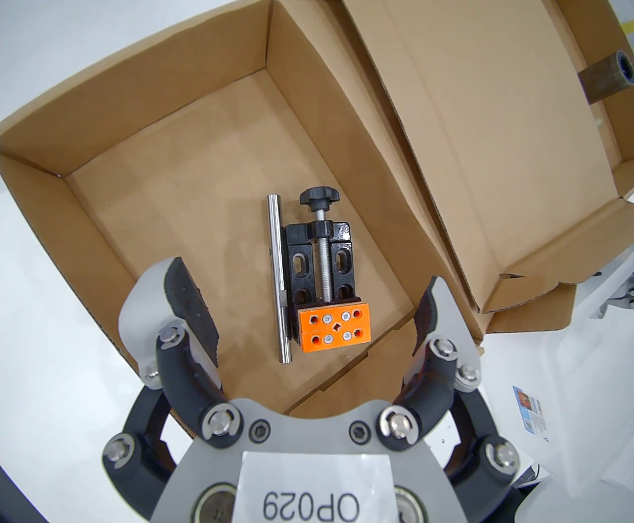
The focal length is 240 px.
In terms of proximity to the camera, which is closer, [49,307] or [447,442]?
[49,307]

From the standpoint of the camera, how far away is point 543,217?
0.225 metres

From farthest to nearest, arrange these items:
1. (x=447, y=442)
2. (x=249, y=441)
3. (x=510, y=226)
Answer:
(x=447, y=442), (x=510, y=226), (x=249, y=441)

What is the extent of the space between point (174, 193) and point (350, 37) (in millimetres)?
184

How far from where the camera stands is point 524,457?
0.968 ft

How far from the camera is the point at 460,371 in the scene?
0.263 feet

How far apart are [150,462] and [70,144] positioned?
0.708 ft

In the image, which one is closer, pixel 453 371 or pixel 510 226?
pixel 453 371

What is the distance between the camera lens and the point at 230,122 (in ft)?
0.692

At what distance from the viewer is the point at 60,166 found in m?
0.170

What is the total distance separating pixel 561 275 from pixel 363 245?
0.168m

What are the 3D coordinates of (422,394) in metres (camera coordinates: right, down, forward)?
(0.034, 0.037, 0.067)

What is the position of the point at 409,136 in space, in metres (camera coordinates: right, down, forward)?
(0.076, -0.095, 0.171)

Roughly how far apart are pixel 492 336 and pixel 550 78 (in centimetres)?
29.1

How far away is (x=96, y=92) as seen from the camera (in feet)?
0.473

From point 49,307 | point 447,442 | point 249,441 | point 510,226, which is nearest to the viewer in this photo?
point 249,441

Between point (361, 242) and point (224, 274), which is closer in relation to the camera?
point (224, 274)

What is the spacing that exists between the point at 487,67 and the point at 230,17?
0.761ft

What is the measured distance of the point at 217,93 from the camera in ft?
0.681

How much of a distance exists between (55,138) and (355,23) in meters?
0.226

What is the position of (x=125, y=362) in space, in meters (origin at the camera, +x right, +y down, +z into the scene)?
(-0.157, 0.084, 0.198)

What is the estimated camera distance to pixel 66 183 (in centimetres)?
17.9

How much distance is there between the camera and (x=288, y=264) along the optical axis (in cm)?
20.3
